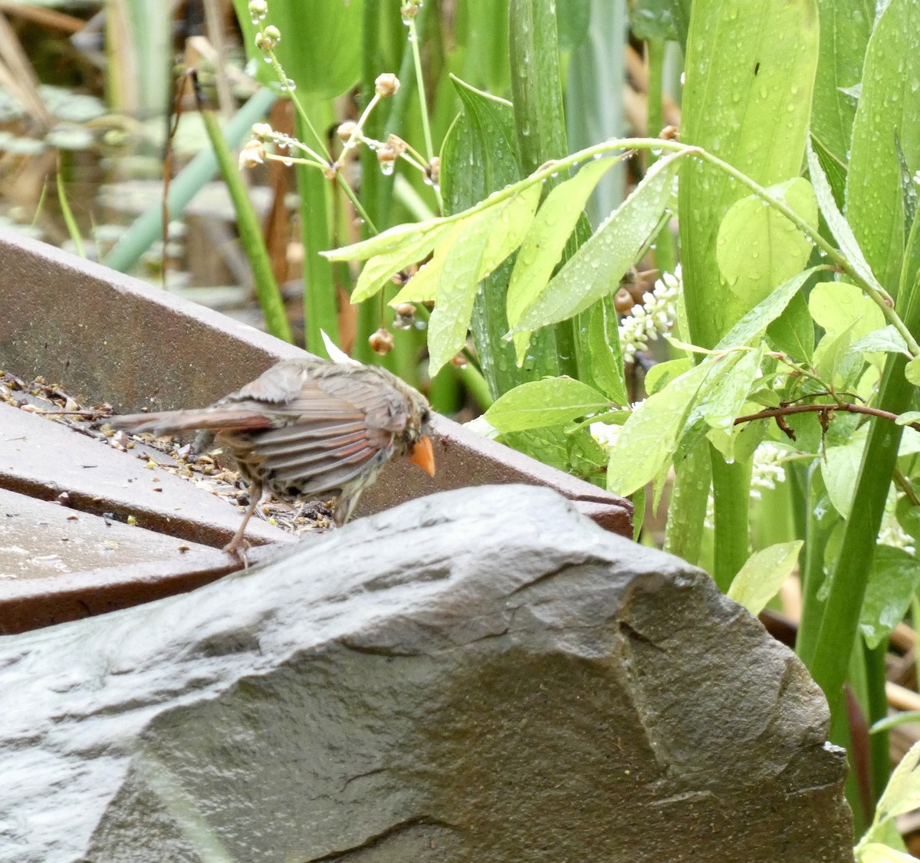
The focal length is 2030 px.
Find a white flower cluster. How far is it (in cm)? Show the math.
Pixel: (652, 314)
Endpoints: (622, 359), (680, 265)
Size in pixels = sqrt((680 - 622)^2 + (359 - 265)^2) = 110 px
Real size ≈ 7.1 cm
Distance from the camera = focal length * real size / size in pixels = 2030 * 7.1 / 110 = 131.0 cm
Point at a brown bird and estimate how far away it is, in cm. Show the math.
Pixel: (308, 432)
Endpoints: (110, 423), (429, 429)
Size in pixels = sqrt((429 - 110)^2 + (429 - 423)^2) = 319 px
Real size ≈ 18.6 cm
Distance from the camera = focal length * real size / size in pixels = 2030 * 18.6 / 319 = 118.4 cm
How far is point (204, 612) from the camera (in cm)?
95.6
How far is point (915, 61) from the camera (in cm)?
114.1
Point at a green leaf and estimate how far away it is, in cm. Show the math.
Pixel: (603, 252)
Endpoints: (519, 331), (681, 155)
Size in pixels = sqrt((681 - 519)^2 + (331 - 155)^2) = 239 px
Real size ≈ 12.2 cm
Distance from the camera = focal length * real size / size in pixels = 2030 * 12.2 / 239 = 103.6 cm
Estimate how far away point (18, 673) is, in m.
0.98
